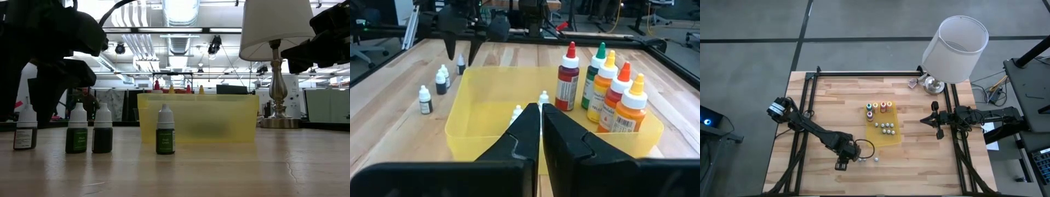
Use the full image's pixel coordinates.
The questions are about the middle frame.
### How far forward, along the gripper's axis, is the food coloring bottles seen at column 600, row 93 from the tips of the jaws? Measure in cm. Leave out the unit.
22.1

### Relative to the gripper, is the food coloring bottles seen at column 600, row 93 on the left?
No.

